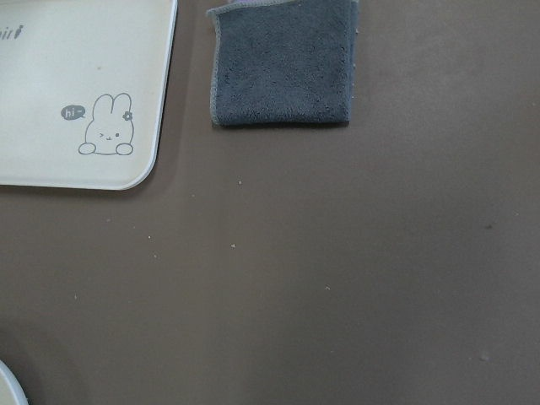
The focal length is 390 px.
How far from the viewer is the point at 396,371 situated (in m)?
0.290

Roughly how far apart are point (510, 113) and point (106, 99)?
364 millimetres

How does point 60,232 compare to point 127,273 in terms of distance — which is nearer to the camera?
point 127,273

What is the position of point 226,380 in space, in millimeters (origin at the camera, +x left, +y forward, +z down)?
(36, 316, 145)

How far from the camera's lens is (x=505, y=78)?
0.311 m

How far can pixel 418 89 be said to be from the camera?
1.066ft

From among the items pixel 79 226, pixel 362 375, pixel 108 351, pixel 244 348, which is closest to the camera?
pixel 362 375

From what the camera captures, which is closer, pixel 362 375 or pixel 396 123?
pixel 362 375

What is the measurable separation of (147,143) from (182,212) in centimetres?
7.7

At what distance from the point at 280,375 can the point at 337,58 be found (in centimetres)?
26.6

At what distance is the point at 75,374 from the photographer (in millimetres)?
346

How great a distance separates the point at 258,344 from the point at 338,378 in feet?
0.220

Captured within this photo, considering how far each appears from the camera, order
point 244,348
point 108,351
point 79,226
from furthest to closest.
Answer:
point 79,226
point 108,351
point 244,348

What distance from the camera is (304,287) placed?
1.037ft

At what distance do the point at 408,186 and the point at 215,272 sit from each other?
0.575 ft

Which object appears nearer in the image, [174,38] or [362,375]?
[362,375]

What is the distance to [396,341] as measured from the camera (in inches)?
11.55

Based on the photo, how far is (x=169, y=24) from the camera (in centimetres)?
39.1

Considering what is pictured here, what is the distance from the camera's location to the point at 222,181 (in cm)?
34.9

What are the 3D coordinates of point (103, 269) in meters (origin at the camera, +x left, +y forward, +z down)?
(0.154, 0.359, 0.063)

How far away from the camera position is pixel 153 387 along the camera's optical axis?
0.328 m

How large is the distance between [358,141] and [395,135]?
3.0 cm

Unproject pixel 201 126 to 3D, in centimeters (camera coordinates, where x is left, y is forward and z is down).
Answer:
(6.5, 36.4, -6.9)
